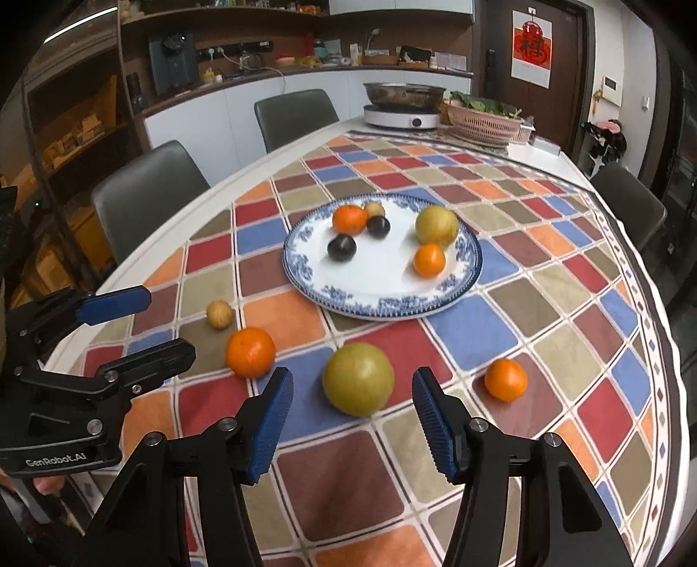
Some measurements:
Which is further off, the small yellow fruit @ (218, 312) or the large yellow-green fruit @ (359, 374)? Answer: the small yellow fruit
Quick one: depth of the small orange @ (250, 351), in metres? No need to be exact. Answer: around 0.18 m
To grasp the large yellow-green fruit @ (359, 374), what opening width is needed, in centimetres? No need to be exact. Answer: around 4 cm
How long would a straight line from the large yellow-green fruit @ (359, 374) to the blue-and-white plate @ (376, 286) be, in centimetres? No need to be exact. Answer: around 11 cm
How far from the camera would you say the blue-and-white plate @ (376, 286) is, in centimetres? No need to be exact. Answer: around 25 cm
